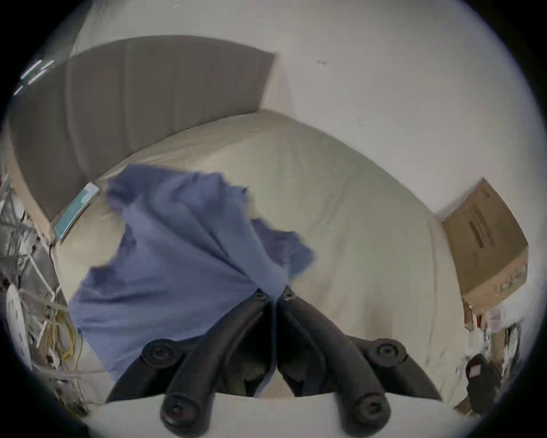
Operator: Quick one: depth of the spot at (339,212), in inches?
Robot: It's 16.0 in away.
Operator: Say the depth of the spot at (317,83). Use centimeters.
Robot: Looks like 66.6 cm.
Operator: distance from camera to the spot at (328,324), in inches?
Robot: Depth: 2.5 in.
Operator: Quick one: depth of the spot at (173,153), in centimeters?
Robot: Roughly 38.2 cm from the viewpoint.
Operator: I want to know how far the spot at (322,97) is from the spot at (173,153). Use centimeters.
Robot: Roughly 81.6 cm.
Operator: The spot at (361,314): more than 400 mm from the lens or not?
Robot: No.
